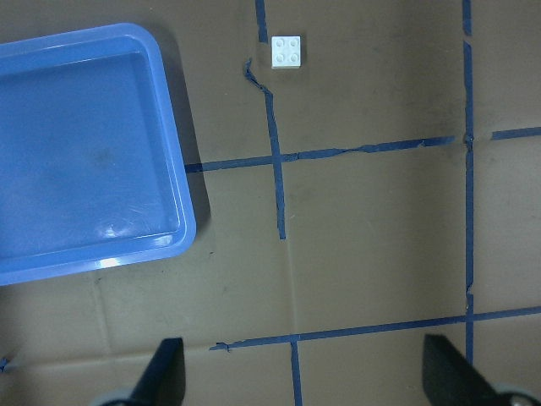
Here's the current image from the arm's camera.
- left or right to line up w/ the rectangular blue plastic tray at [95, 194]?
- For the rectangular blue plastic tray at [95, 194], it's left.
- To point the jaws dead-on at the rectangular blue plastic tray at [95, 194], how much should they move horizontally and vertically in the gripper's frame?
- Aligning the claw with the rectangular blue plastic tray at [95, 194] in the gripper frame takes 0.229 meters to the left and 0.033 meters up.
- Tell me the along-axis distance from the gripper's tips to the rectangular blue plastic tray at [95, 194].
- Looks like 0.324 meters.
